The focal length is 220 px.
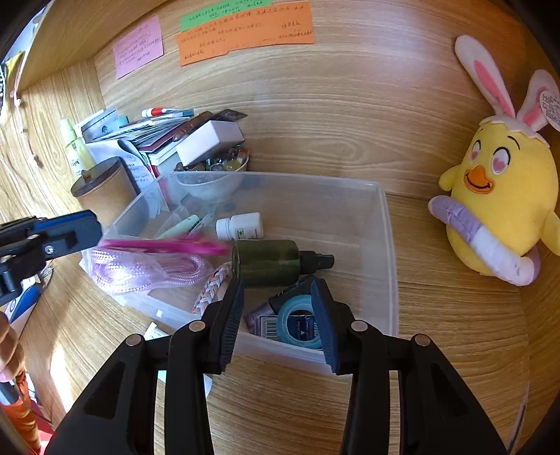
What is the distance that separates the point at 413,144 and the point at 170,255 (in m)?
0.311

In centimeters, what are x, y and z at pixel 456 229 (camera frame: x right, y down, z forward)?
(16.7, -0.3, 14.9)

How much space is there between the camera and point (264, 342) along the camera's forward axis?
9.7 centimetres

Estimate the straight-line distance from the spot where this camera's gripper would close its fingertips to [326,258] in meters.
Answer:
0.084

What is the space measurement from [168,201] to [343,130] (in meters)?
0.250

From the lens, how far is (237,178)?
0.737 ft

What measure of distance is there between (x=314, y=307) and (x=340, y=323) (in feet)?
0.084

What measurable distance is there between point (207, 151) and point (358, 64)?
0.735ft

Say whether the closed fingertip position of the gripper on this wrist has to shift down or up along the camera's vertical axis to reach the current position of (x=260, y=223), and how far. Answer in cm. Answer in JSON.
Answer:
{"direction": "up", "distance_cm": 4.6}

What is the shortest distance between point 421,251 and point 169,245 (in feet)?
0.869

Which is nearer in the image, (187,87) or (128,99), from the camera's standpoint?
(187,87)

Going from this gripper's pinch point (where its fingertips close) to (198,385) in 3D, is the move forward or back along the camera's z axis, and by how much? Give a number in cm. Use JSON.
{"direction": "back", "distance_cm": 7.8}

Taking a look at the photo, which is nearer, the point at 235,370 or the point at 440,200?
the point at 235,370

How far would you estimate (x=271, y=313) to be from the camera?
0.153 m

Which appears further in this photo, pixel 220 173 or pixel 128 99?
pixel 128 99

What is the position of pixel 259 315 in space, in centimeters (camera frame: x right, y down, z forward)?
(-1.2, 6.1, 15.1)

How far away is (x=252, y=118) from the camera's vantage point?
0.930 ft

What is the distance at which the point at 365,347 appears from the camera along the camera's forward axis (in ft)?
0.207

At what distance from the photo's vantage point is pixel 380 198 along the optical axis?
168 millimetres

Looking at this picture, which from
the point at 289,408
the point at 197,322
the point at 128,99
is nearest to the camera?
the point at 197,322

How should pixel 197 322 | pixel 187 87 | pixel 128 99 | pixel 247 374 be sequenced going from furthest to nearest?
1. pixel 128 99
2. pixel 187 87
3. pixel 247 374
4. pixel 197 322

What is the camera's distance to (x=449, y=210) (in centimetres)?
15.7

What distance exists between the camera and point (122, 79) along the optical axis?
0.267 meters

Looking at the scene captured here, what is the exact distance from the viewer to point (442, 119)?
7.40 inches

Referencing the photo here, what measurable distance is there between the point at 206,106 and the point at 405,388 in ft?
1.247

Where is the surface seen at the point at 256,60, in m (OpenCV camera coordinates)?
(-0.026, -0.228, 0.219)

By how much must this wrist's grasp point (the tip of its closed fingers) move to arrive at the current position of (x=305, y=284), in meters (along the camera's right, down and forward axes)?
(0.022, 0.004, 0.039)
